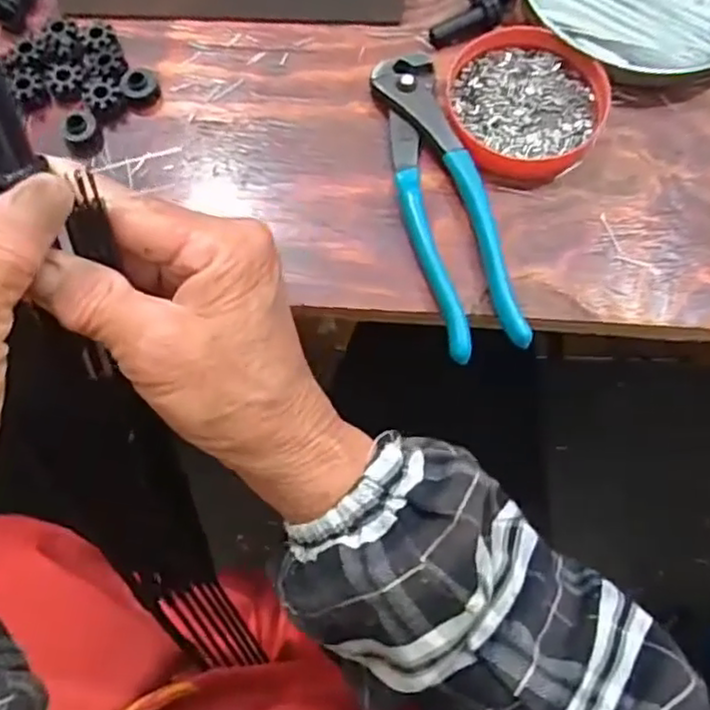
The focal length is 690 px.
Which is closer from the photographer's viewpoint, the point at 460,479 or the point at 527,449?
the point at 460,479

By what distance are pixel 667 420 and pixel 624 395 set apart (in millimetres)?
70

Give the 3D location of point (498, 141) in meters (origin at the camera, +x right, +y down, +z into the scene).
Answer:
(0.072, -0.108, 0.346)

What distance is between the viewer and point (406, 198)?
33.3cm

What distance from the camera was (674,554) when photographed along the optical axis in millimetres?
1008

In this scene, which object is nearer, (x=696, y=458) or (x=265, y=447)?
(x=265, y=447)

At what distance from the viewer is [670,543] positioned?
1.011m

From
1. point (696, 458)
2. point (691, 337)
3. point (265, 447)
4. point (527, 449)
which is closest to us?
point (265, 447)

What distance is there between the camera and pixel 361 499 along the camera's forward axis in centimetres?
24.7

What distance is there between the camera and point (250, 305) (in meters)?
0.235

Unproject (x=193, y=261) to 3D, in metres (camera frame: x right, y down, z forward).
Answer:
(-0.056, -0.032, 0.237)

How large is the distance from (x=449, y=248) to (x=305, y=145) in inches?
3.77

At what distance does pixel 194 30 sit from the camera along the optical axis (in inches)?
14.87

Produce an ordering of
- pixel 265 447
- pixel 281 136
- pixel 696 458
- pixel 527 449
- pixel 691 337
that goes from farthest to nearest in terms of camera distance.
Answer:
pixel 696 458, pixel 527 449, pixel 281 136, pixel 691 337, pixel 265 447

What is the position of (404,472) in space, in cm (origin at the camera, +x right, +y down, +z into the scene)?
(1.9, 4.4, 25.7)

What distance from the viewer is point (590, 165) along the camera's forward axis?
0.346m

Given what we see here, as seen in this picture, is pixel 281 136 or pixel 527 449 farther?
pixel 527 449

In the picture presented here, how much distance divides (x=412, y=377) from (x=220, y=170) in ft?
0.725

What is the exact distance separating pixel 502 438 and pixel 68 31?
0.364 meters

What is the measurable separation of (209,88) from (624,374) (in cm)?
85.9

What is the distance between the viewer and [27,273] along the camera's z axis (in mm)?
213

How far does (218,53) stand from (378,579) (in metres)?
0.290

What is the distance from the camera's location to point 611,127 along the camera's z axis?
35.4cm
